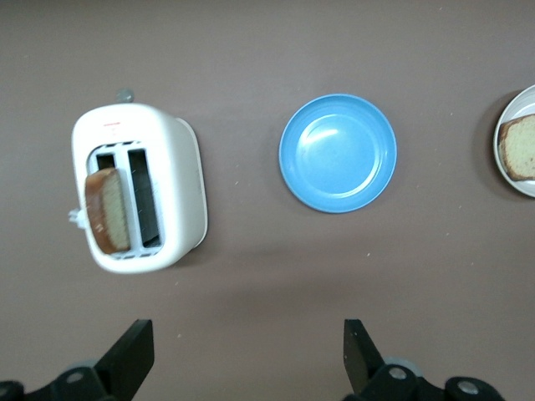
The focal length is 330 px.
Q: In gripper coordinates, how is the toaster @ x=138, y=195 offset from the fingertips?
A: left 16.7 cm, up 4.9 cm, forward 27.4 cm
